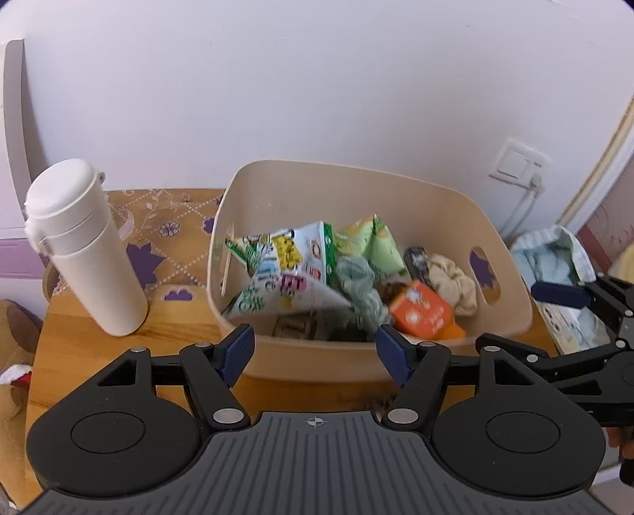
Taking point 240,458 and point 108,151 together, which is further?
point 108,151

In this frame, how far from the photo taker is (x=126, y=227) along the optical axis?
34.7 cm

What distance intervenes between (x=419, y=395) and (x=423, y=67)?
0.392 meters

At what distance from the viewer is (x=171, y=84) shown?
294mm

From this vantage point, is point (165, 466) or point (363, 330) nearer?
point (165, 466)

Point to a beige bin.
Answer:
(397, 190)

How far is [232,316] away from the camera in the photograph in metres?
0.238

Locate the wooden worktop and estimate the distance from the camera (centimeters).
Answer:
(79, 356), 21.7 centimeters

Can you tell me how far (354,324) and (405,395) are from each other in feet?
0.674

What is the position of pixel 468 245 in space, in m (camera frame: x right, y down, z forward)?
(0.192, -0.027, 0.344)

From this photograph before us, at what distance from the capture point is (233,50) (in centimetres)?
27.6

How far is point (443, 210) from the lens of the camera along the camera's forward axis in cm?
34.4

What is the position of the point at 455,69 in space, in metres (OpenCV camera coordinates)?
(0.185, -0.267, 0.300)

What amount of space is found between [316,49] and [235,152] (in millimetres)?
184

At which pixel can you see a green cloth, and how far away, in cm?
[357,285], 27.1 cm

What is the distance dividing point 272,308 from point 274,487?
0.210 m

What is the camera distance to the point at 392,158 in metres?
0.406

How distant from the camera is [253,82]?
313mm

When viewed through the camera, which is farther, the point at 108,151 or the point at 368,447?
the point at 108,151

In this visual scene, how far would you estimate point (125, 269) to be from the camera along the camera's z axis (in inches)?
8.55
